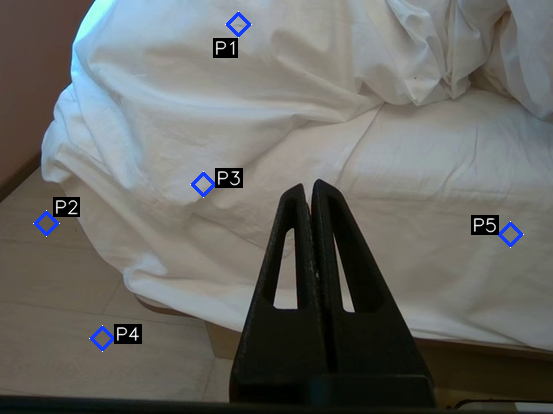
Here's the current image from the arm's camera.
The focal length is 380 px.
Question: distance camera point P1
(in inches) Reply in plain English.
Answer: It's 14.5in away.

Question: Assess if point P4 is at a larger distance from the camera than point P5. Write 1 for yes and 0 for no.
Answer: 1

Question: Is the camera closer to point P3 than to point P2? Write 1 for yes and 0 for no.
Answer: 1

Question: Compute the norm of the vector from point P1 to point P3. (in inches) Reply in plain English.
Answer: 6.4in

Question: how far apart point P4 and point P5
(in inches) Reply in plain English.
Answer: Best guess: 33.0in.

